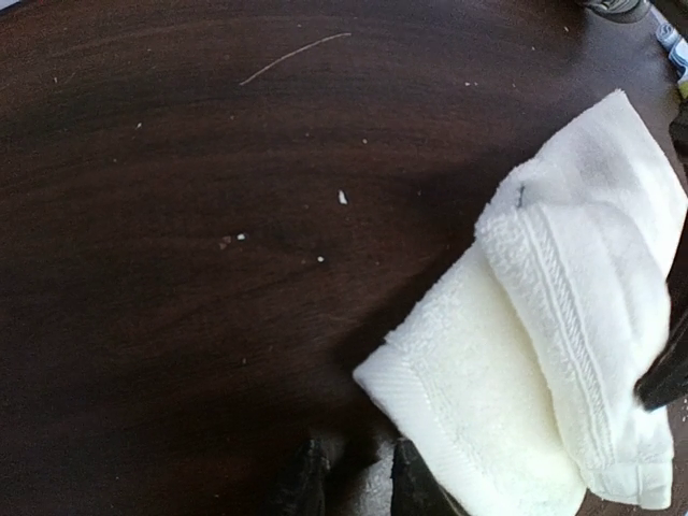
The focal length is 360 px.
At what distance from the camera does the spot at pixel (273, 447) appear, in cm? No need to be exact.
The spot at pixel (273, 447) sits about 9 centimeters away.

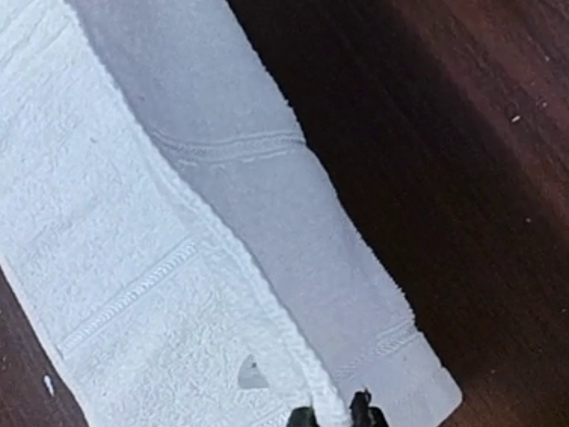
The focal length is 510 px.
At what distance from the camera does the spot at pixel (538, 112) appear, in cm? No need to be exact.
The spot at pixel (538, 112) sits about 17 centimeters away.

